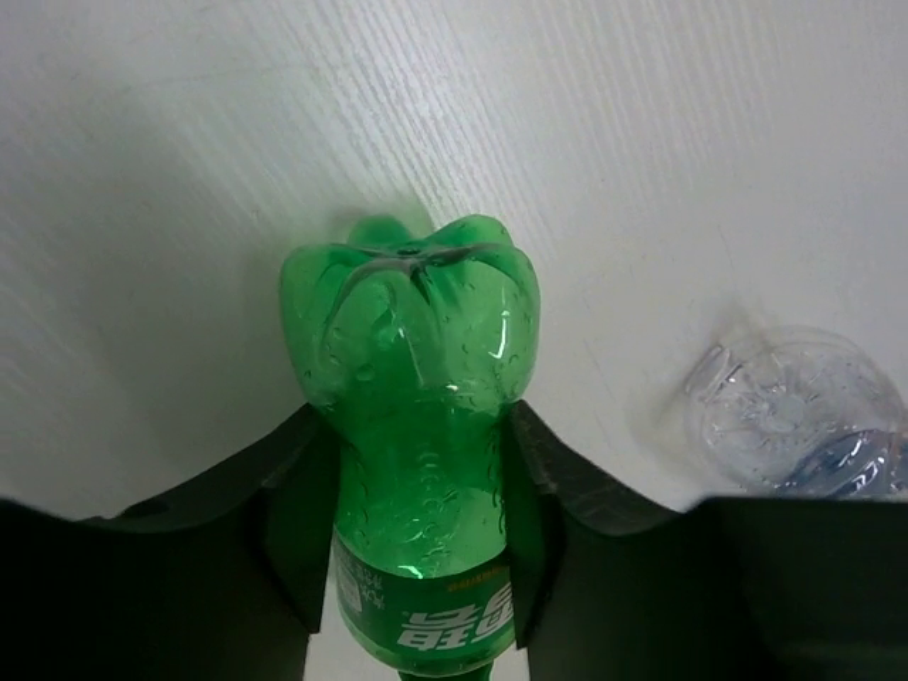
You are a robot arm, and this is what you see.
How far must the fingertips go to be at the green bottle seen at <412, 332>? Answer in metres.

0.045 m

